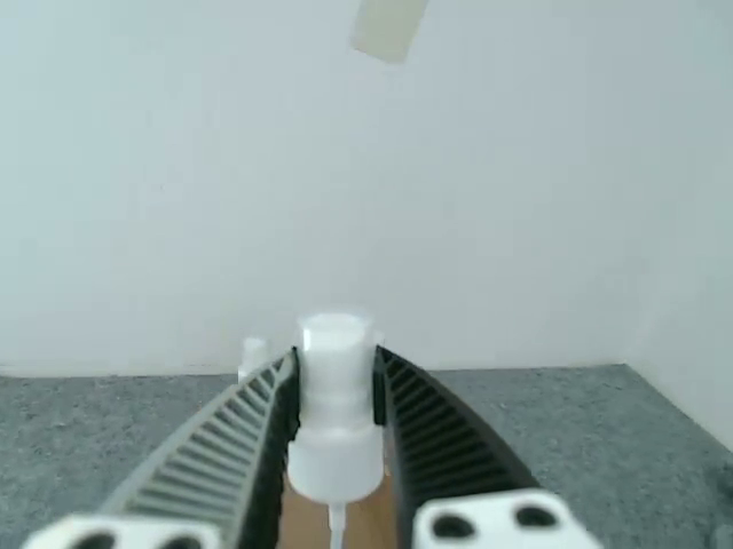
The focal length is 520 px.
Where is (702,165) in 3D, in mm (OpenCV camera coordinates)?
(446, -138, 676)

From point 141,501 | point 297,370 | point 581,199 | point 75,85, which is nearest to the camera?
point 141,501

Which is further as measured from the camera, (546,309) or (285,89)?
(546,309)

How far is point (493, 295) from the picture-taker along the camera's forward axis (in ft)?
2.360

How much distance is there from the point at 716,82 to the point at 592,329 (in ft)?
1.236

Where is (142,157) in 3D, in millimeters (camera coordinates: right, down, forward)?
(-200, -106, 487)

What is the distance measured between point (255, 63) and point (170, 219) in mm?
178

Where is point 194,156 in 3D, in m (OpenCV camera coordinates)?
(-0.157, -0.111, 0.501)

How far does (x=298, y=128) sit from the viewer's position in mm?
515

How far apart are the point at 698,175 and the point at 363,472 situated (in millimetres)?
728

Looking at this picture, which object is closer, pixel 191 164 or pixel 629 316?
pixel 191 164

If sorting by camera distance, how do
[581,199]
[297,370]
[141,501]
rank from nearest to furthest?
[141,501] < [297,370] < [581,199]

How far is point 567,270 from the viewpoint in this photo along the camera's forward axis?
2.393 feet

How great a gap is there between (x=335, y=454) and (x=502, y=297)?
63.0 centimetres

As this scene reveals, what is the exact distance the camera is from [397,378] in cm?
11.3

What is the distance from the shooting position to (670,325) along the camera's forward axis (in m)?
0.767

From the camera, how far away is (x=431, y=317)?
71.2 centimetres

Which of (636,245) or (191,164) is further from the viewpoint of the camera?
(636,245)

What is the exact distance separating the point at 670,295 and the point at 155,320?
71.0 cm

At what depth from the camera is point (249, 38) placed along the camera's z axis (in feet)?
1.478

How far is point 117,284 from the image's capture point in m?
0.554

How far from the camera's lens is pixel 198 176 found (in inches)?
20.23

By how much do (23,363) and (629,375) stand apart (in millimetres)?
807
